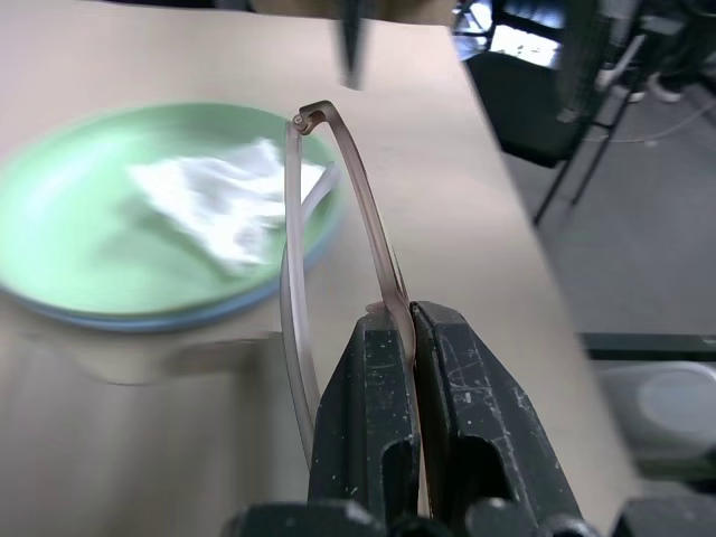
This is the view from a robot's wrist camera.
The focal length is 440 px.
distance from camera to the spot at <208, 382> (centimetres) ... 18.9
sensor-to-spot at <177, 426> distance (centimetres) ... 17.6
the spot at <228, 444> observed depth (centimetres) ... 17.3
